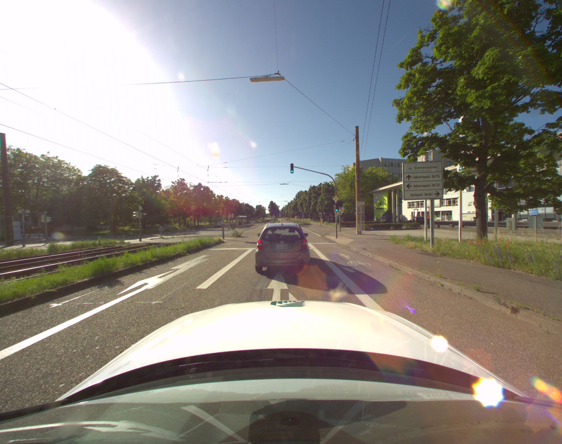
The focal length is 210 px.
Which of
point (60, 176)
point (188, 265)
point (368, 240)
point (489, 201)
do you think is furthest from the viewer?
point (60, 176)

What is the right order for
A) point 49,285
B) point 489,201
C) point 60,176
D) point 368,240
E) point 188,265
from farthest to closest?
point 60,176 → point 368,240 → point 489,201 → point 188,265 → point 49,285

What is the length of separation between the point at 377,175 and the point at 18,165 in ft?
243

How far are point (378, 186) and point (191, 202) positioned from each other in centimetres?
4881

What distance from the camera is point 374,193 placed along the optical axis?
52.4 m

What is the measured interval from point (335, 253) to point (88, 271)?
8.87m

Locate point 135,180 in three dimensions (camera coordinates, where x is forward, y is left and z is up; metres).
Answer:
(42.16, 29.96, 8.04)

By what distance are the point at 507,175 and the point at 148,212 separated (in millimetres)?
50668

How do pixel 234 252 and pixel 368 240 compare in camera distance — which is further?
pixel 368 240

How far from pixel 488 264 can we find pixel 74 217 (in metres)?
51.0

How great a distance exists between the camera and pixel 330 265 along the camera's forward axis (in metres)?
7.33

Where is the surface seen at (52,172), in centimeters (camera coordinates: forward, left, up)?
(4280, 4735, 972)

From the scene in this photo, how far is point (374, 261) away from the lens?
26.7 ft

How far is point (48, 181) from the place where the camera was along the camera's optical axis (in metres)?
41.5

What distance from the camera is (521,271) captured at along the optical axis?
5.76 metres

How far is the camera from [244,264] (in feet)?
25.1

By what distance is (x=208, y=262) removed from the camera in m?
8.17

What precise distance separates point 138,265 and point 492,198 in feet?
56.0

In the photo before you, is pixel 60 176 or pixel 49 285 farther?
pixel 60 176

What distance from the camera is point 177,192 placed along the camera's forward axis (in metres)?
54.2

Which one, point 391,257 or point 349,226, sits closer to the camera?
point 391,257

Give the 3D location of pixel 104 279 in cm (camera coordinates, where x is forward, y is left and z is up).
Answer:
(569, 488, -156)

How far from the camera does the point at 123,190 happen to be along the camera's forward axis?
129 ft
